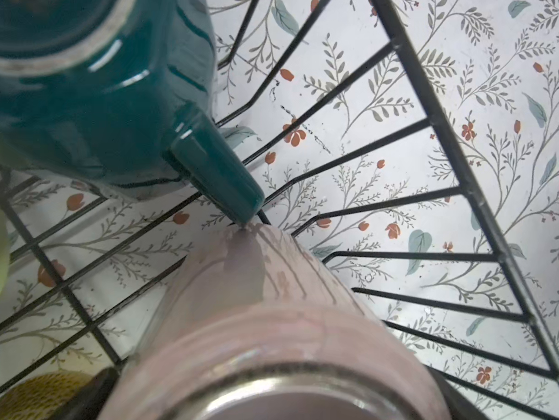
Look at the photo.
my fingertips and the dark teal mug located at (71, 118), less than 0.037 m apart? nope
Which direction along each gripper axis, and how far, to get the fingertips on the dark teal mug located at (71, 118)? left: 0.041 m, up: 0.075 m and forward: 0.005 m
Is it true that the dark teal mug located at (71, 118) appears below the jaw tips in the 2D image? nope
